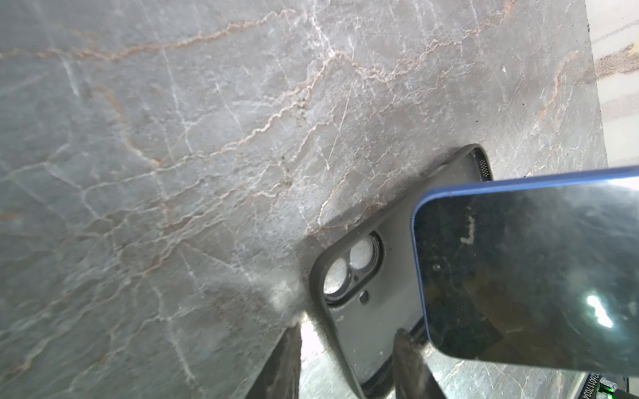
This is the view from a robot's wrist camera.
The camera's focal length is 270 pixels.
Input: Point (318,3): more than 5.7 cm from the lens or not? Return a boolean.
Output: true
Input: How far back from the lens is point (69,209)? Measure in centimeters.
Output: The camera sees point (69,209) at a depth of 8.4 cm.
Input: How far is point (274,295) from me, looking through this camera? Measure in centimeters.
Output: In camera coordinates, point (274,295) has a depth of 11.2 cm.
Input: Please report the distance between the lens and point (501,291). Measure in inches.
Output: The z-distance from the camera to point (501,291) is 3.5 in.
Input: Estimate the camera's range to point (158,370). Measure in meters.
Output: The distance between the lens and point (158,370) is 0.094 m.
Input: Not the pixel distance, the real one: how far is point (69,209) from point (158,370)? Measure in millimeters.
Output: A string stretched from point (69,209) to point (158,370) would measure 53 mm.
